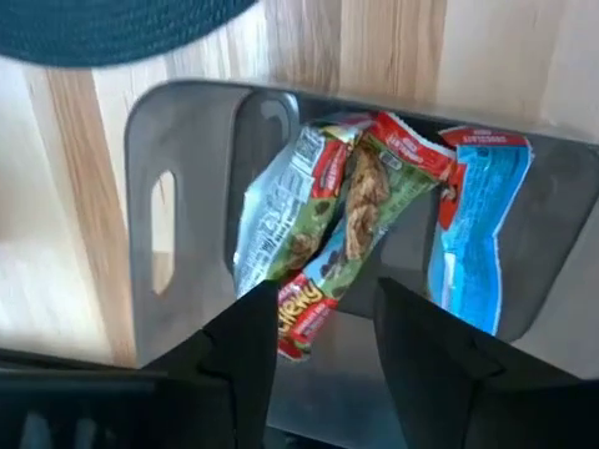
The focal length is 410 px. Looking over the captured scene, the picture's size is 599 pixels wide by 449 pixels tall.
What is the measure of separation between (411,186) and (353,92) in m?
0.05

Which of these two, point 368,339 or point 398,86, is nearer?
point 398,86

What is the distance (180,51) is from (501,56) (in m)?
0.15

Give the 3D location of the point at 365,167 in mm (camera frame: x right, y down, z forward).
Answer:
(28, -24, 172)

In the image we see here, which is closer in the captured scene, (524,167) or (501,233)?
(524,167)

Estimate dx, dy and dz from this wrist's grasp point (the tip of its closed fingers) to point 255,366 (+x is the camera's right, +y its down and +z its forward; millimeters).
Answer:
(-16, 6, -37)

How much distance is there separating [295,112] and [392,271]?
0.10 metres

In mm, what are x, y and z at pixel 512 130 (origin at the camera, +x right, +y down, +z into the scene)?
(95, -42, 183)

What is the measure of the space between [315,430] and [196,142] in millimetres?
187

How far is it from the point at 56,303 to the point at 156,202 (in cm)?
13.0

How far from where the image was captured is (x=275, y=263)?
0.636ft

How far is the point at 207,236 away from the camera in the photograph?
239 millimetres

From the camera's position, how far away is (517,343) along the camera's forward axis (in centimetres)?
22.8

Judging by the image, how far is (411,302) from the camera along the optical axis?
89mm

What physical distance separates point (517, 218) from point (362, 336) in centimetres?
10.9

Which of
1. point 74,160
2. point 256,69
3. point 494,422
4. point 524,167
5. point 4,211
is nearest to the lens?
point 494,422

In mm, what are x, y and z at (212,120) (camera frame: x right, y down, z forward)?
(-45, -54, 209)

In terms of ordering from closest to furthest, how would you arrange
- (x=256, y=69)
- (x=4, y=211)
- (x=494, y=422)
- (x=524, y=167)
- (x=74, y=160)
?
(x=494, y=422) → (x=524, y=167) → (x=256, y=69) → (x=74, y=160) → (x=4, y=211)

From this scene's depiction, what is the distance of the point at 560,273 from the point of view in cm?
20.7

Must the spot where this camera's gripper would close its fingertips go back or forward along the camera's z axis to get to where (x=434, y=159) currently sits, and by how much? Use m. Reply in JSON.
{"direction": "forward", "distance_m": 0.062}

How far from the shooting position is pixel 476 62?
0.575 ft

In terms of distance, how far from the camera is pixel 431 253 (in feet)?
0.70

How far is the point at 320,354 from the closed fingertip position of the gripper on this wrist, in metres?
0.16

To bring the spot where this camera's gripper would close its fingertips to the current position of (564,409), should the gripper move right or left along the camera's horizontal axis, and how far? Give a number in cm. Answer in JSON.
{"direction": "right", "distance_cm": 2.0}

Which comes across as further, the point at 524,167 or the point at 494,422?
the point at 524,167

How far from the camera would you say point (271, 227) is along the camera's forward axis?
18.7 centimetres

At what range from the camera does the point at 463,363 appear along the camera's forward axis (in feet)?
0.21
